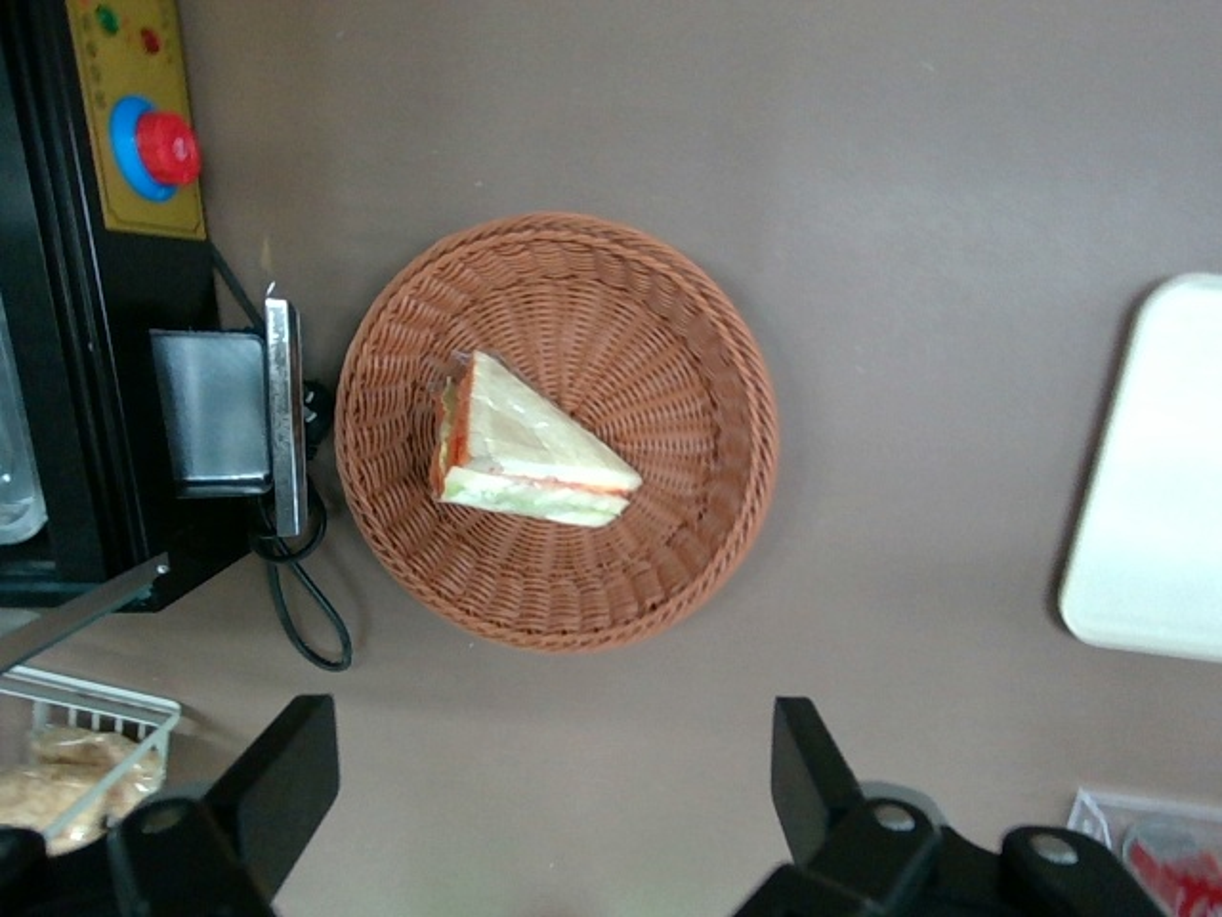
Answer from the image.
**With the photo rotated by one half turn, is the sandwich to the right or left of the red button at 168,146?**
left

**Is it true that the part of the cream tray at 1165,480 is anywhere but the left half of the image?**
yes

**If a detector's box for the red button at 168,146 landed squarely on the sandwich, is the box displaced to the right or left of where it belongs?**
right

**Going from the top of the image toward the bottom, which do you get to later: the sandwich or the red button at 168,146?**
the sandwich

